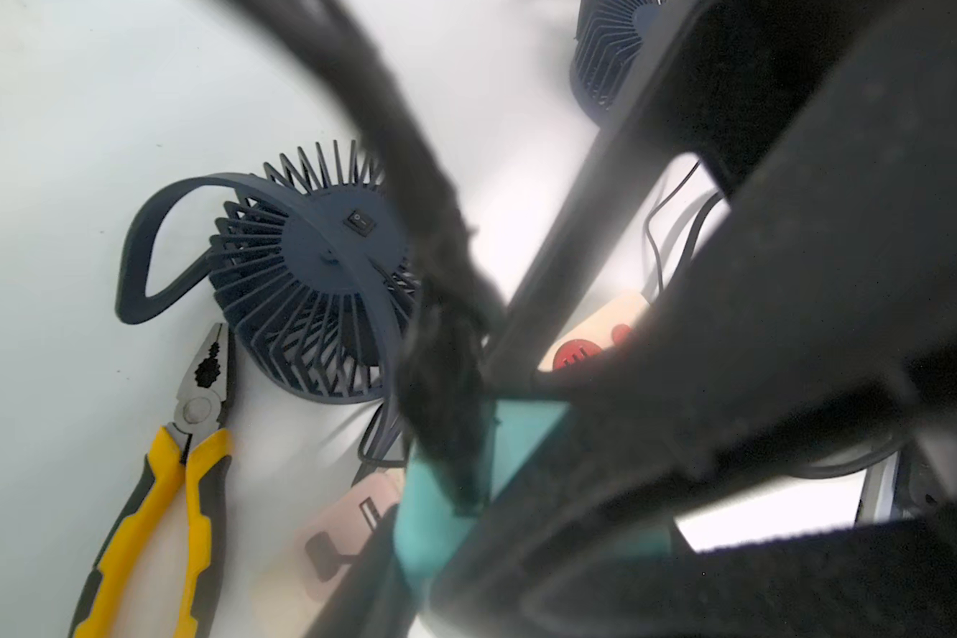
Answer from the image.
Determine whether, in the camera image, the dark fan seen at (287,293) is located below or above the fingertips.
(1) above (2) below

(1) above

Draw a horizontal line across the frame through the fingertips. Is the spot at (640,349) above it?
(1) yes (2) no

(1) yes

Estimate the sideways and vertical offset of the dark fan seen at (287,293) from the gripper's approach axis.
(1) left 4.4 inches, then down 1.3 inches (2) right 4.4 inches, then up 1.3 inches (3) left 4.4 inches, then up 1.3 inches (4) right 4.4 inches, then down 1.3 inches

(1) left 4.4 inches, then down 1.3 inches

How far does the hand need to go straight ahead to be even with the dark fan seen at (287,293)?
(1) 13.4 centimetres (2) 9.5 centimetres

(1) 13.4 centimetres

